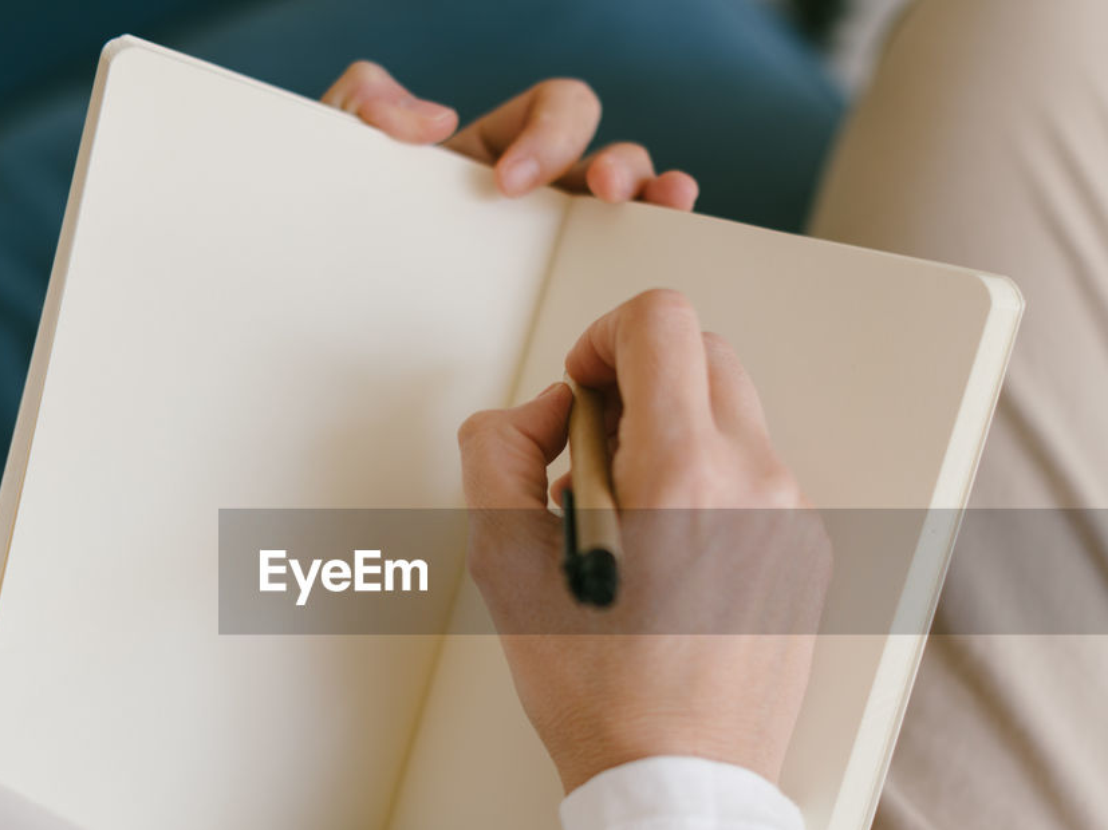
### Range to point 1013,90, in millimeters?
It's about 582 millimetres away.

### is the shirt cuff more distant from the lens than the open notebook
No

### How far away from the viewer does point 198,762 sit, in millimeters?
The depth is 413 millimetres.

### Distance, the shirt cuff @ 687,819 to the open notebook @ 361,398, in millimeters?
The distance is about 156 millimetres.

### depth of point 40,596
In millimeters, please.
It's about 380 millimetres away.

